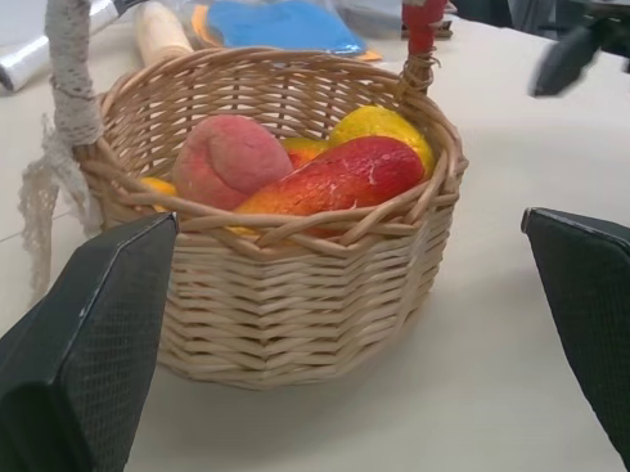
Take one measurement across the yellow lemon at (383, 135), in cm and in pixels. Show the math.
Real span ≈ 5.3 cm
Endpoints: (339, 121), (431, 151)
Apparent span = √((431 − 339)² + (151 − 121)²) = 97 px
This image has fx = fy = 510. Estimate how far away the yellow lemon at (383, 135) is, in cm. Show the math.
Depth = focal length × real span / apparent span = 510 × 5.3 / 97 = 27.9 cm
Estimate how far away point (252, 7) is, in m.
0.66
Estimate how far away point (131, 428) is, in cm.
7.2
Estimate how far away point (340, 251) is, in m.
0.19
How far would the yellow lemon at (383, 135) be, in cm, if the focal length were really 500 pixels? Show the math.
Depth = focal length × real span / apparent span = 500 × 5.3 / 97 = 27.3 cm
